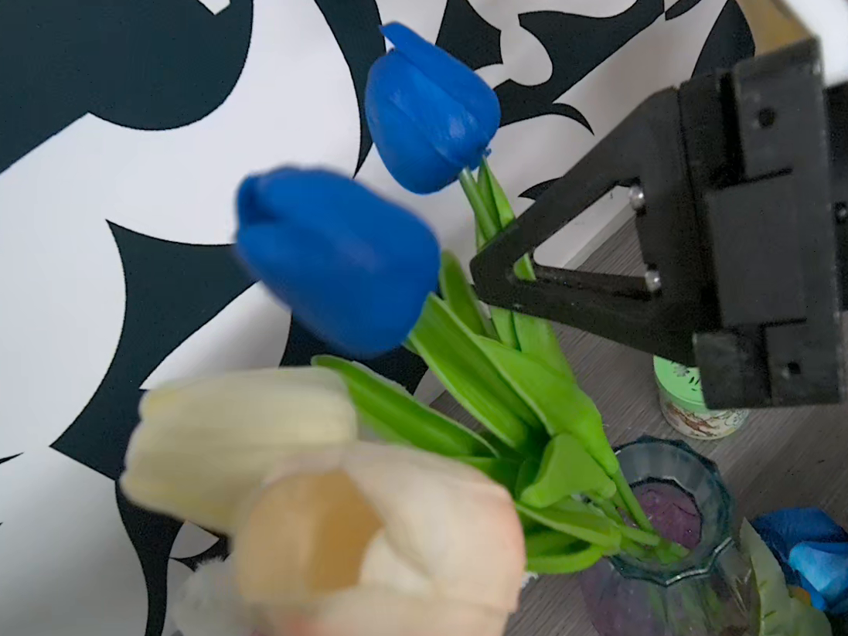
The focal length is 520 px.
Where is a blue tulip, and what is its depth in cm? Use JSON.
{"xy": [434, 113], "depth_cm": 14.0}
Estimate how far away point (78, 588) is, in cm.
36.0
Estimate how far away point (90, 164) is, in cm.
26.0
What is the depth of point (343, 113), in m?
0.33
